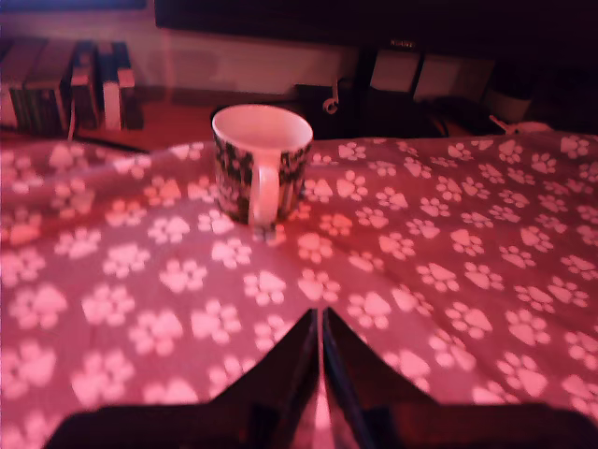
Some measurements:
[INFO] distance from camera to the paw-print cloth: 38.0 cm
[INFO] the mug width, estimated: 7.3 cm
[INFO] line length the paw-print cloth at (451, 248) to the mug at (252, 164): 19.4 cm
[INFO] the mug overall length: 10.7 cm
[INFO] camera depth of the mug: 32.2 cm
